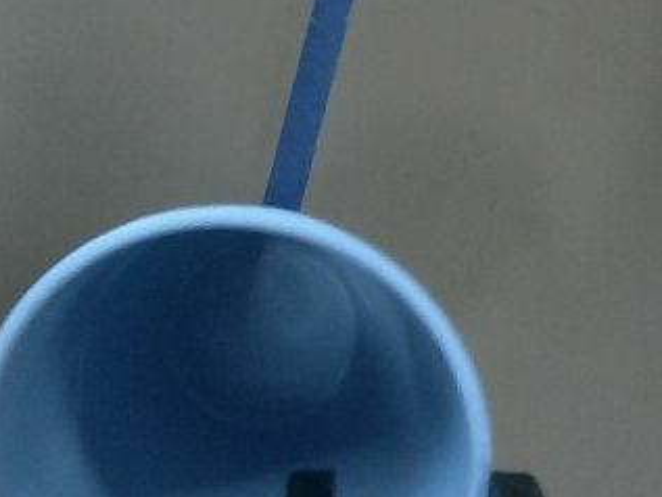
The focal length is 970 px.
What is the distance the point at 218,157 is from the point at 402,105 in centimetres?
5.4

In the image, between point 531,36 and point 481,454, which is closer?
point 481,454

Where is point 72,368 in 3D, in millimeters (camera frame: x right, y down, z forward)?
(-56, 26, 212)

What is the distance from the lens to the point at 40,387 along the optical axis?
0.197 meters

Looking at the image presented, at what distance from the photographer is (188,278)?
26.0 centimetres

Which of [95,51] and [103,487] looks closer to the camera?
[103,487]

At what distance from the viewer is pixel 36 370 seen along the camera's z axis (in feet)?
0.640

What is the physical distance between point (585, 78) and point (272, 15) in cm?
9.2

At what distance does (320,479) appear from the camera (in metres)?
0.156

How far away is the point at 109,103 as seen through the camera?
0.263m

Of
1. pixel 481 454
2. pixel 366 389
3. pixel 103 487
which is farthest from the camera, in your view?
pixel 366 389

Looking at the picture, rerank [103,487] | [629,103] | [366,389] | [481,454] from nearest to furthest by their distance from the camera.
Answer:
[481,454] < [103,487] < [366,389] < [629,103]

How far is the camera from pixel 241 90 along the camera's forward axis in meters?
0.266

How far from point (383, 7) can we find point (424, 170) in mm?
48

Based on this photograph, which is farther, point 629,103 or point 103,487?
point 629,103

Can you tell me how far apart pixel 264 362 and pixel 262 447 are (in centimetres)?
2.3

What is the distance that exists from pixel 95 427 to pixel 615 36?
0.178 metres

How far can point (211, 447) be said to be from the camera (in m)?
0.255

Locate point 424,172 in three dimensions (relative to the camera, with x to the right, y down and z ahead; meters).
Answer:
(0.027, -0.022, 0.274)

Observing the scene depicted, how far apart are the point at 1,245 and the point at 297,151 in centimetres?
8.5

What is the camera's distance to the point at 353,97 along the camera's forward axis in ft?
0.886

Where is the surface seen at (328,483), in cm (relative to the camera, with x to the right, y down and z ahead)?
(0.0, 3.7, 15.6)

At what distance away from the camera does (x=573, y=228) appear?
28.1 cm
